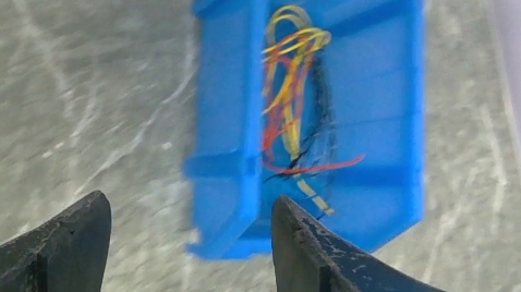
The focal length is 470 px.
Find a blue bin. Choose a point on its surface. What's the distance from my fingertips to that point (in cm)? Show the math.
Where the fingertips would meet: pixel (189, 202), depth ≈ 14.9 cm
Blue bin: pixel (225, 100), depth ≈ 33.8 cm
Forward = object depth - fingertip depth = 33.8 - 14.9 = 18.9 cm
Right of the fingertips ≈ 1.8 cm
Down from the fingertips ≈ -5.0 cm
Straight-line distance = √(forward² + right² + down²) = √(18.9² + 1.8² + (-5.0)²) = 19.6 cm
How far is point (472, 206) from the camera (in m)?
0.53
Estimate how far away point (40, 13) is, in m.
0.35
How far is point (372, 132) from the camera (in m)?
0.39
